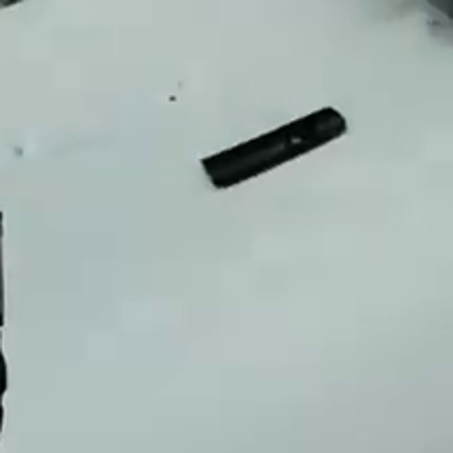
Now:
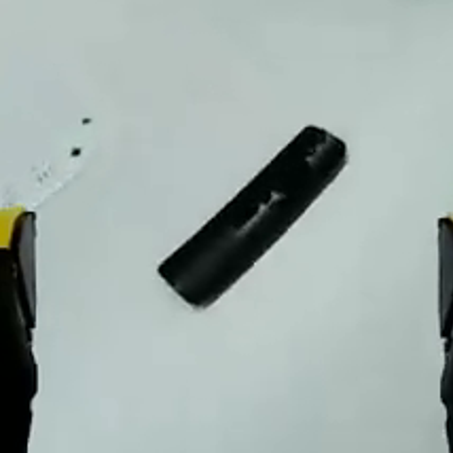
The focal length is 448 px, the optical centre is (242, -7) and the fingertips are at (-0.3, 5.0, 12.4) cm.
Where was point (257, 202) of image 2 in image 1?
[279, 139]
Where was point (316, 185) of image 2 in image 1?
[320, 141]
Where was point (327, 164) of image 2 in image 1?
[331, 131]
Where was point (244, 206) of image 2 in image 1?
[270, 140]
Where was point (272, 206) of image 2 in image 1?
[286, 143]
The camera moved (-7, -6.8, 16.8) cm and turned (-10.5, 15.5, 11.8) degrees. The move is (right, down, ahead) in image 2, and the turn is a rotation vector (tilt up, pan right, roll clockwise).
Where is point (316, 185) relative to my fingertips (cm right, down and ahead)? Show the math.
Match in image 1: (320, 141)
Lens distortion: large, but it mostly cancels out here
Without the rotation = (320, 141) rotated by (10.5, -15.5, -11.8) degrees = (217, 47)
Parallax in y = 47 - 185 = -138 px
Pixels from centre = 47 - (-7) = 54 px
Depth = (focal length · move down - pixels from centre · move ahead) / parallax = (448 · (-6.8) - 54 · 16.8) / (-138) = (-3046.4 - 907.2) / (-138) = -3953.6 / (-138) = 28.6 cm
Right of the camera ≈ 5.1 cm
Down from the camera ≈ 13.2 cm
Offset = (right, down, depth) - fingertips = (5.1, 13.2, 28.6) - (-0.3, 5.0, 12.4) = (5.4, 8.2, 16.2) cm
Between the fingers? no
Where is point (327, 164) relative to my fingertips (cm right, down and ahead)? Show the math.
Match in image 1: (331, 131)
Lens distortion: large, but it mostly cancels out here
Without the rotation = (331, 131) rotated by (10.5, -15.5, -11.8) degrees = (225, 35)
Parallax in y = 35 - 164 = -129 px
Pixels from centre = 35 - (-7) = 42 px
Depth = (focal length · move down - pixels from centre · move ahead) / parallax = (448 · (-6.8) - 42 · 16.8) / (-129) = (-3046.4 - 705.6) / (-129) = -3752 / (-129) = 29.1 cm
Right of the camera ≈ 5.8 cm
Down from the camera ≈ 11.8 cm
Offset = (right, down, depth) - fingertips = (5.8, 11.8, 29.1) - (-0.3, 5.0, 12.4) = (6.1, 6.8, 16.7) cm
Between the fingers? no
